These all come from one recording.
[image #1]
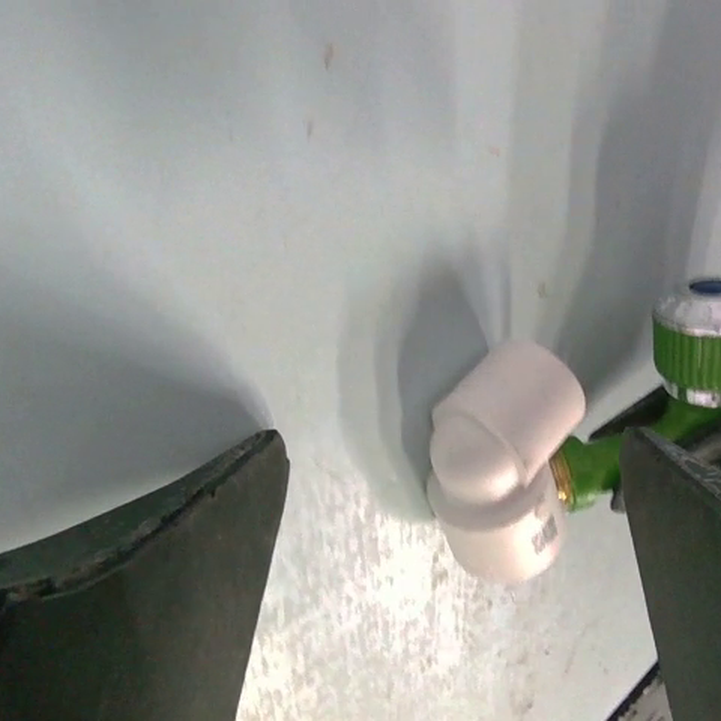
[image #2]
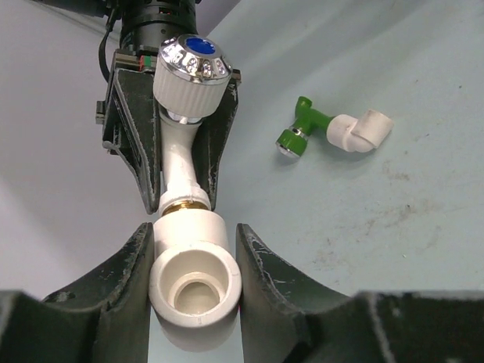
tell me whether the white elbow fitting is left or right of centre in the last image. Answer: right
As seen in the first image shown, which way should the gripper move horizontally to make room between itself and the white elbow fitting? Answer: left
